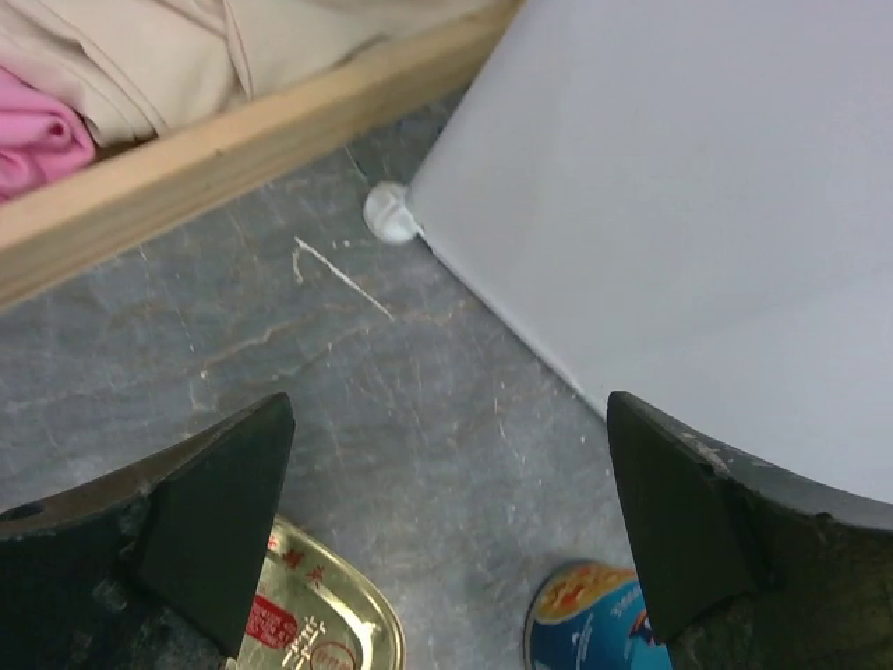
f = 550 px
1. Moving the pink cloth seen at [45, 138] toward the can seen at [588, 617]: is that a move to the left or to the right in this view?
right
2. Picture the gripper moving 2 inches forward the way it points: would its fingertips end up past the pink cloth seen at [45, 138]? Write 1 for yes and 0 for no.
0
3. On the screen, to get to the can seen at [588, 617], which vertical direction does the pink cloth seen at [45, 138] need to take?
down
